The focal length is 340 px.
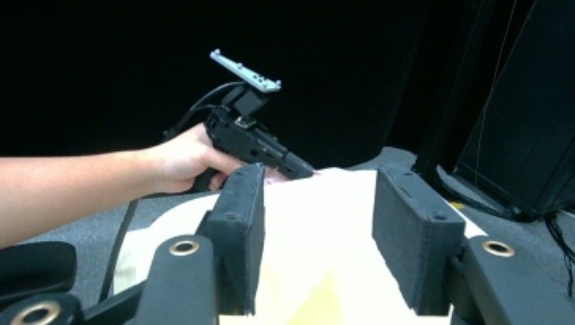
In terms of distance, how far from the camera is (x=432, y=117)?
1670mm

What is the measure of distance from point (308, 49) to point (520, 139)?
3.462 feet

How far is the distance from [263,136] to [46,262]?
12.20 inches

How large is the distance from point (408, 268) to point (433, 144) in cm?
177.8

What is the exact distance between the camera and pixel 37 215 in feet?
1.132

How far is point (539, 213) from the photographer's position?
5.289 ft

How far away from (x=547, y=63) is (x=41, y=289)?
175.3 centimetres

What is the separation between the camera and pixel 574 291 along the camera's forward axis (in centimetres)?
133.4

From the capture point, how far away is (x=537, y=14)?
135.0 cm

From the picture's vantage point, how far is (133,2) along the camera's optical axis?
3.456 feet

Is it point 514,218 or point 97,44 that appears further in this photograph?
point 514,218

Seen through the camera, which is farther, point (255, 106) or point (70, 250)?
point (70, 250)

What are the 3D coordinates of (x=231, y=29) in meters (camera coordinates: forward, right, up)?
(1.210, -0.196, 0.468)

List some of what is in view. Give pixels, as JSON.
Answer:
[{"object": "bin", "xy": [327, 294]}]

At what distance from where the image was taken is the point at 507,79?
150.8cm

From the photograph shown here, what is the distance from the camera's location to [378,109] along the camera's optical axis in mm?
1686

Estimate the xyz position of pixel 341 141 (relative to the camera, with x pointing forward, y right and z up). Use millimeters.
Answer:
(1698, 270, 105)

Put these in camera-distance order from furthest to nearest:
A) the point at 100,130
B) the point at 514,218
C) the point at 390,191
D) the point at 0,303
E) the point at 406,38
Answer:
the point at 514,218 → the point at 406,38 → the point at 100,130 → the point at 0,303 → the point at 390,191
